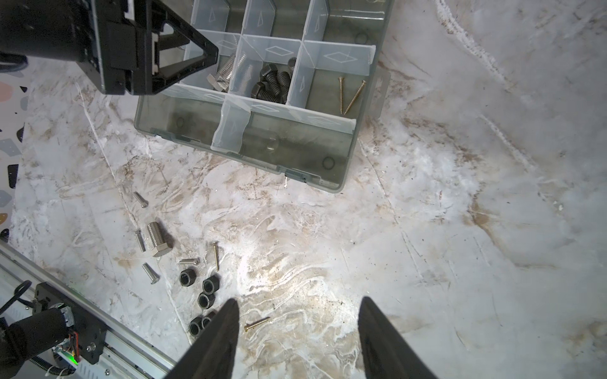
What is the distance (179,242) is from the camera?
13.12 inches

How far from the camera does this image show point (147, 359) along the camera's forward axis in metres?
0.354

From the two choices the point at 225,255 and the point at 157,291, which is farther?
the point at 157,291

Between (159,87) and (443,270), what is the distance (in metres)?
0.318

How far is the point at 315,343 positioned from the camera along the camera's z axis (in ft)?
0.881

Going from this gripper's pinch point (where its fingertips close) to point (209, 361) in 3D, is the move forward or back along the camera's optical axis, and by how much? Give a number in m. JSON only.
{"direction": "back", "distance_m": 0.030}

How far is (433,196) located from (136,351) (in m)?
0.509

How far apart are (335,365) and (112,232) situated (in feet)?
1.367

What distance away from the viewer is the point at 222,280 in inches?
12.19

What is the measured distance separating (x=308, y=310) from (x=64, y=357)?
20.90 inches

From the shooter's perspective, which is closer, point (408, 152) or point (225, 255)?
point (408, 152)

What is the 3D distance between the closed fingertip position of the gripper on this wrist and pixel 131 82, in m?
0.185

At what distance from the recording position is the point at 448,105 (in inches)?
8.87

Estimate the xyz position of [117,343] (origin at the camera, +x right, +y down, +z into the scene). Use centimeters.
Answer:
(-32.1, 25.7, 37.5)

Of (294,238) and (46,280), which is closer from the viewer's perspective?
(294,238)

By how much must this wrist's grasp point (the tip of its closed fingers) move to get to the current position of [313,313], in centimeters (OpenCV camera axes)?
(1.9, 9.7, 17.5)

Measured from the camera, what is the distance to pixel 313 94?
26.7 centimetres

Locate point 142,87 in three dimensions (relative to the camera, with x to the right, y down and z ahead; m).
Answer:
(-0.120, -0.073, 0.164)

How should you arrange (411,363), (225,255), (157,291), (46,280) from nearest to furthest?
1. (411,363)
2. (225,255)
3. (157,291)
4. (46,280)

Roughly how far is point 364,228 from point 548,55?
23.3 cm

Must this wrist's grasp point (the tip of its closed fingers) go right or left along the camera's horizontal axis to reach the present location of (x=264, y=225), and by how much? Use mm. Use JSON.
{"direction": "left", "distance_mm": 45}

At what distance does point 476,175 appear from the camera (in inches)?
8.59

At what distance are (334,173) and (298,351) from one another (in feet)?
0.720

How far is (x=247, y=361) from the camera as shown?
29.8cm

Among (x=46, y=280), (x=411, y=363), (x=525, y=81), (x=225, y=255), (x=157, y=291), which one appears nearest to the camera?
(x=411, y=363)

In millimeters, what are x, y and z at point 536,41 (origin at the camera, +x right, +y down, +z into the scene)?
(228, -132, 204)

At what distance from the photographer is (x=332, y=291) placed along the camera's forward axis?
10.32 inches
